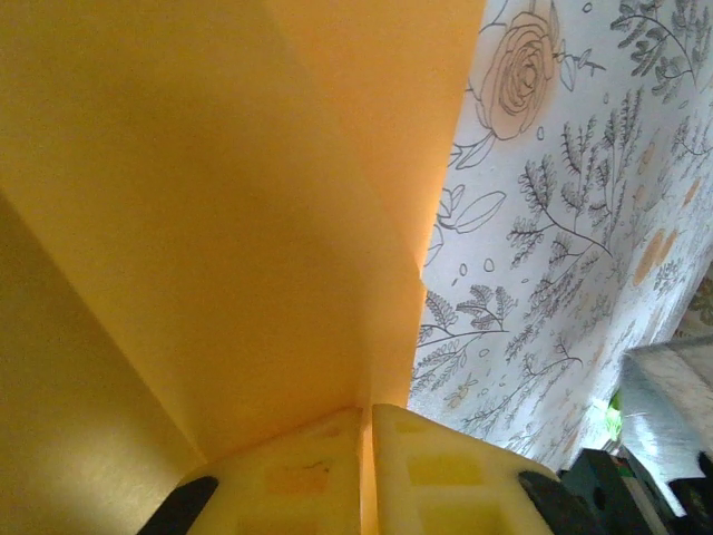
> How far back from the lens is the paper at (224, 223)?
About 6.2 cm
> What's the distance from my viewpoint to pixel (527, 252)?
About 13.5 cm
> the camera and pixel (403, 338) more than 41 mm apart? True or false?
True
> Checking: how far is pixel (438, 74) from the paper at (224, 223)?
About 4.7 cm
